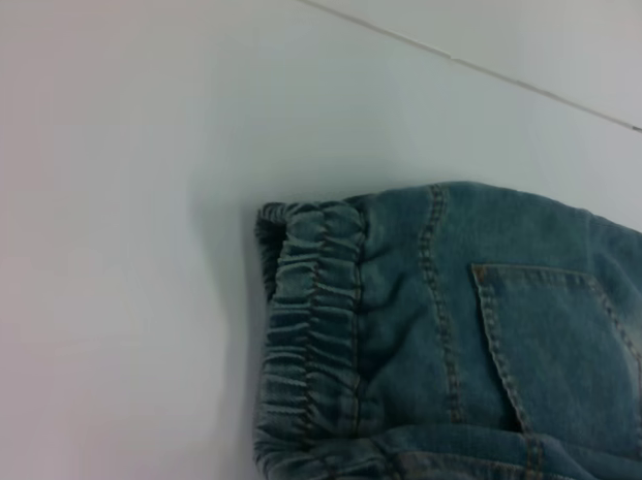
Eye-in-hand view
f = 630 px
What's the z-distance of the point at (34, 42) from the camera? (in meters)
0.264 m
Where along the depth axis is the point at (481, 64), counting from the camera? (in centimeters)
44.1 cm
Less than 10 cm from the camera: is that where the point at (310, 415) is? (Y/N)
N
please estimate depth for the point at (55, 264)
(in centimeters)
24.7 cm
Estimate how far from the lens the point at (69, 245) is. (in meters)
0.251 m
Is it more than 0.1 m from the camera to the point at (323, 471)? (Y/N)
Y
